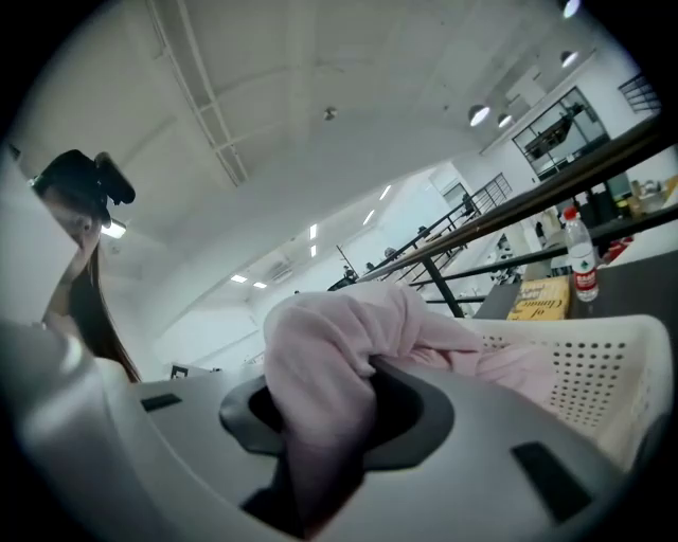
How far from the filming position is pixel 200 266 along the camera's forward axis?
204.4 centimetres

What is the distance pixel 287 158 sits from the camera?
2.359 metres

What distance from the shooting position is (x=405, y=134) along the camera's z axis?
2.777 m

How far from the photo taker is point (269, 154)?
2.210 metres

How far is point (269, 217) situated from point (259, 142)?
1.224 metres

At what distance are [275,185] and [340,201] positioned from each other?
111.6cm

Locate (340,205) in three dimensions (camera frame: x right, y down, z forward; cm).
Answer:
(0.3, -116.4, 258.2)

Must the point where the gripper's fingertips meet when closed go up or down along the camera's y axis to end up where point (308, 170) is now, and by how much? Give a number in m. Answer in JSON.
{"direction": "up", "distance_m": 1.835}

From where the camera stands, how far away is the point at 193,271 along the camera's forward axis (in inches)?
78.84

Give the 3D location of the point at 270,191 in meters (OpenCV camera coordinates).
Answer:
(-1.141, -1.368, 2.325)

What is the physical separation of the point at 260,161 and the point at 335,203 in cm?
150.2

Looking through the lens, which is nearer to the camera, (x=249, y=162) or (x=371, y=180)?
(x=249, y=162)

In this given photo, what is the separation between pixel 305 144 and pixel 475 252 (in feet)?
13.077

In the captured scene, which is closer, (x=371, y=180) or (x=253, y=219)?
(x=253, y=219)

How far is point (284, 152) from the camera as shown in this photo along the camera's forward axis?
234.1 centimetres

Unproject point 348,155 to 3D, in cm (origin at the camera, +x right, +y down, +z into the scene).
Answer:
(14.0, -221.9, 256.3)

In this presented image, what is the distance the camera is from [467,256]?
281.0 centimetres

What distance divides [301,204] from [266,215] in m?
0.584

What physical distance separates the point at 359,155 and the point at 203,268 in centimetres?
335.0

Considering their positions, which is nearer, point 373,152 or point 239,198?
point 239,198

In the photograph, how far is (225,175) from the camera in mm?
1917

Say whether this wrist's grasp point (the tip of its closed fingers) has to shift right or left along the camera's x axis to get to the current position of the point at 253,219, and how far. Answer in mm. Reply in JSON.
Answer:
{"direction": "left", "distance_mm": 1356}

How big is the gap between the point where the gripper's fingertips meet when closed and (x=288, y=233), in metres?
2.516

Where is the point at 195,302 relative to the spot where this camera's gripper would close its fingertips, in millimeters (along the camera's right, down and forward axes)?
(-2292, 386, 1903)

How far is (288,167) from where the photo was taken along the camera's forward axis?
7.783ft
